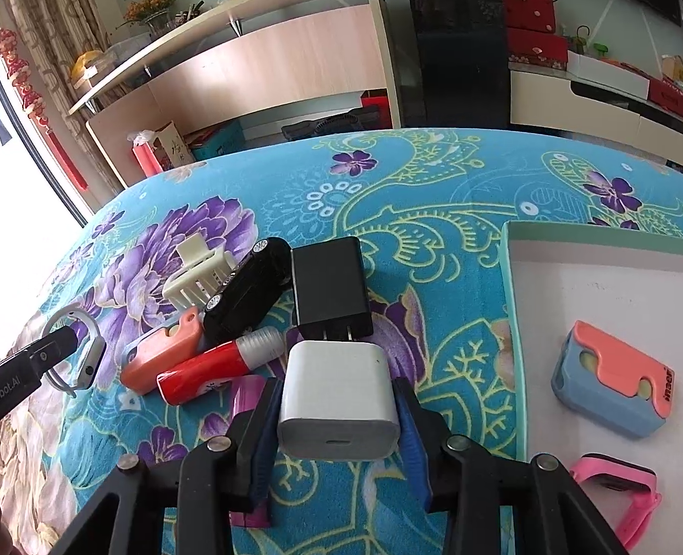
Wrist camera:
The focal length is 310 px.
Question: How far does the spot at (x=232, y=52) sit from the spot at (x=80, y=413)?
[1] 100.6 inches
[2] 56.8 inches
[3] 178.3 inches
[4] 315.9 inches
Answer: [2] 56.8 inches

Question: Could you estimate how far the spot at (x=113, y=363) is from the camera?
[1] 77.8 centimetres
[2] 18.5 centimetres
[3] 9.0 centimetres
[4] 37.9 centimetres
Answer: [2] 18.5 centimetres

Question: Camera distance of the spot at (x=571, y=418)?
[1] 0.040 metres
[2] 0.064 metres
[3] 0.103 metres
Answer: [3] 0.103 metres

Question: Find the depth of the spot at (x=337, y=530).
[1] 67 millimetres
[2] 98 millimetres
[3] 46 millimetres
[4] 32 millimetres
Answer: [2] 98 millimetres

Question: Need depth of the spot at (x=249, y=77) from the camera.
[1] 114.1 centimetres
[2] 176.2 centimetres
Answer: [1] 114.1 centimetres

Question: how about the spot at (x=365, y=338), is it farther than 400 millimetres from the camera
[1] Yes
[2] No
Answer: [2] No

